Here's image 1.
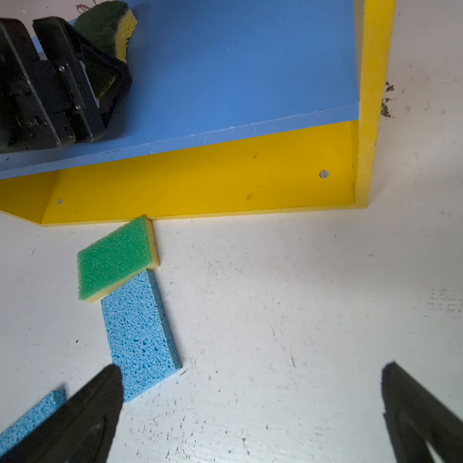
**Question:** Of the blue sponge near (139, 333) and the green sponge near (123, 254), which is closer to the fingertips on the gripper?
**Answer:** the blue sponge

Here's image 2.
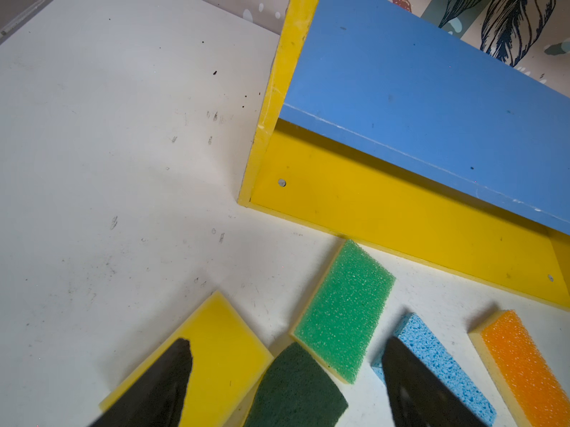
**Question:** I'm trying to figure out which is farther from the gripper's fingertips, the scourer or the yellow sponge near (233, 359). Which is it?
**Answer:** the scourer

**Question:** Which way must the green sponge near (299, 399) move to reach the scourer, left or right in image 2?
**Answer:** right

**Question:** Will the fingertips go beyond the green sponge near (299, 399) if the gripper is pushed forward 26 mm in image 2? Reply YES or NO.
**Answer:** NO

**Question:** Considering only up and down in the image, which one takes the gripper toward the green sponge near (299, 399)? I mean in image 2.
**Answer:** down

